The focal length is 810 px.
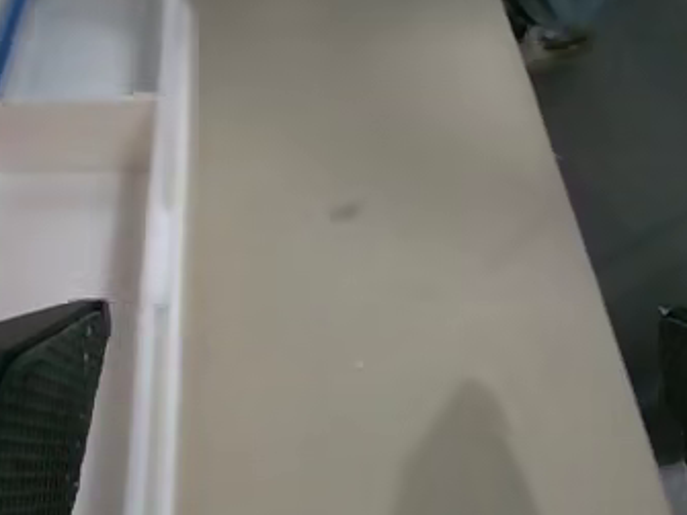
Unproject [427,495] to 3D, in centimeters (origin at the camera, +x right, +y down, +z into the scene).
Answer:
(1.4, 4.0, 13.5)

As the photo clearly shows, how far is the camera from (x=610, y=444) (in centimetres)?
14.2

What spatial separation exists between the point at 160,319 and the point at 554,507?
7.4 cm

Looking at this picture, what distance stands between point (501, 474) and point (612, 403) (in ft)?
0.085

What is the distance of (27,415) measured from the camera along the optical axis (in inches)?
2.98

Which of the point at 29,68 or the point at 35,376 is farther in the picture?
the point at 29,68

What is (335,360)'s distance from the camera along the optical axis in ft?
0.496

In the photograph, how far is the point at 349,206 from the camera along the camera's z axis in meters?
0.176

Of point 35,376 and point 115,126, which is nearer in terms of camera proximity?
point 35,376

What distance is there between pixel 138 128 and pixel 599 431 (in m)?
0.107

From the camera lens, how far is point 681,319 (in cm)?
10.1

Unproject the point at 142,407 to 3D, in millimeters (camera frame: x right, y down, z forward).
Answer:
(-33, 24, 131)

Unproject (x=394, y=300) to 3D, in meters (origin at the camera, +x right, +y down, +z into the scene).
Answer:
(0.010, 0.009, 0.162)

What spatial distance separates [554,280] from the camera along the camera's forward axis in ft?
0.549

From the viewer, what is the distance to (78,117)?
0.162 m

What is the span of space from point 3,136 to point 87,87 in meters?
0.030

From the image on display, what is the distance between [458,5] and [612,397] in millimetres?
124

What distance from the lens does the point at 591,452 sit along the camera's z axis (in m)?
0.140

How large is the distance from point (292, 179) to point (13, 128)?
0.059m

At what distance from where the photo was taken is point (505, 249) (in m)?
0.173
